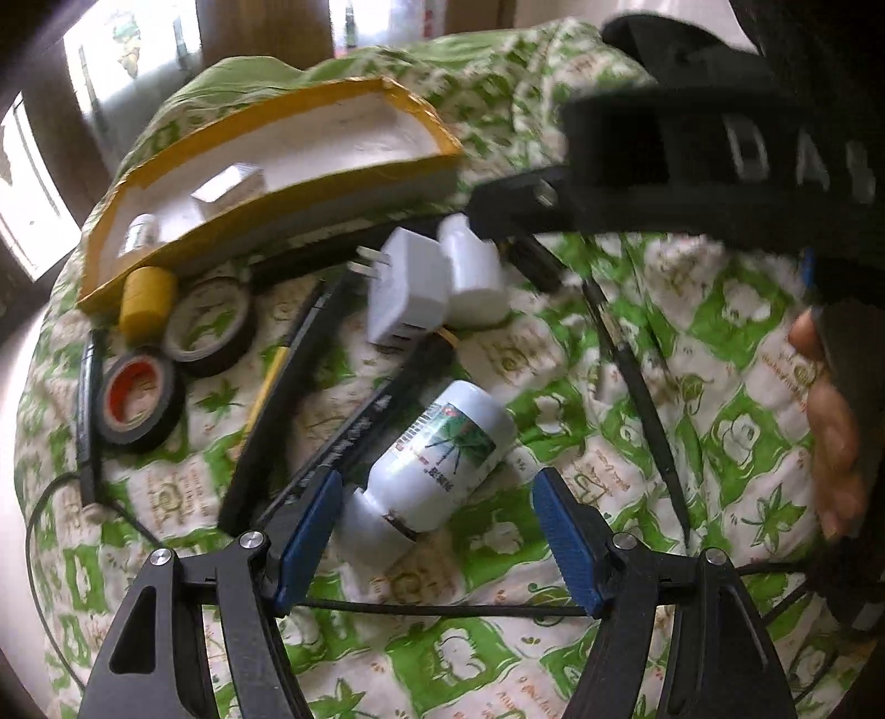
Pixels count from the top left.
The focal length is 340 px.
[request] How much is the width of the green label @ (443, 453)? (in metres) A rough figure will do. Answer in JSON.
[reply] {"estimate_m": 0.03}
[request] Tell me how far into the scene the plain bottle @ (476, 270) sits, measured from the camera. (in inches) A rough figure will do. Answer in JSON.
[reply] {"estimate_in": 6}
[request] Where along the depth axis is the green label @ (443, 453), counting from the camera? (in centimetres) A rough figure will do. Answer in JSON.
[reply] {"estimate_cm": 11}
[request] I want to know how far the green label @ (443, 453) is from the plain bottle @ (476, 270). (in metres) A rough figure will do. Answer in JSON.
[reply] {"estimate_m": 0.09}
